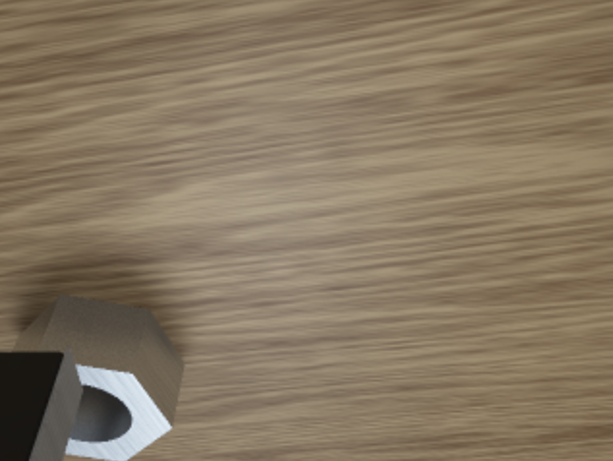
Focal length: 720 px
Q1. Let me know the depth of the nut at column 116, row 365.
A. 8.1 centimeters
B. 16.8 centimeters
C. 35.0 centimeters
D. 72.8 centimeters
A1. B

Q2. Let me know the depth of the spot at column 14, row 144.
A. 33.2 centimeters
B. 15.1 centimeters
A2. B

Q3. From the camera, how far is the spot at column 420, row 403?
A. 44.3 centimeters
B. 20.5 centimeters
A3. B

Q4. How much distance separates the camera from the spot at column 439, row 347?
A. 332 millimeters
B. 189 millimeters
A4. B

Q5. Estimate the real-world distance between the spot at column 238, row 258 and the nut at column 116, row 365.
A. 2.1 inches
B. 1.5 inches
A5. B

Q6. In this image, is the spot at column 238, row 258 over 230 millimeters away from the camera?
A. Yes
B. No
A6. B

